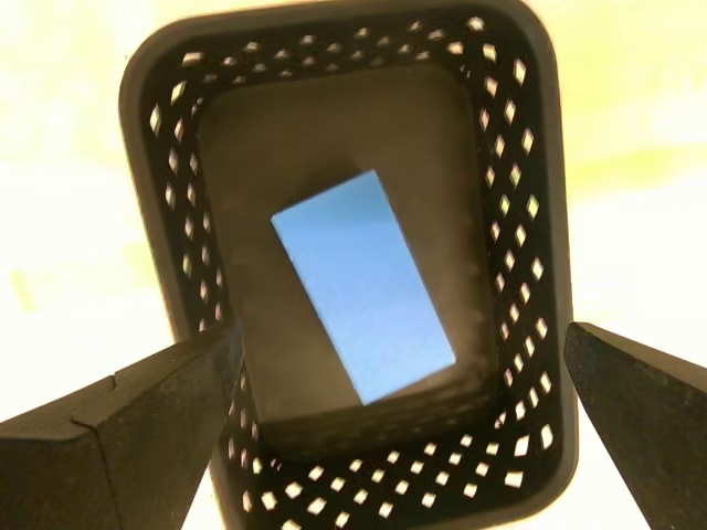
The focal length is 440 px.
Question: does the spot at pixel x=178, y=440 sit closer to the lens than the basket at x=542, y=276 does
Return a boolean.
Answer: true

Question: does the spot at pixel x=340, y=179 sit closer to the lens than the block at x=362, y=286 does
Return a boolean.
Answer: false

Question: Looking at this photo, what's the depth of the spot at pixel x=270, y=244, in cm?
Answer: about 19.4cm

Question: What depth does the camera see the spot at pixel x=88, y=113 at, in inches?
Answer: about 7.0in

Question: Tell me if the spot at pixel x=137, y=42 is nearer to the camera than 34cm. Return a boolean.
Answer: true

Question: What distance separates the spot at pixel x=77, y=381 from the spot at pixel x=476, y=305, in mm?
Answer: about 189mm

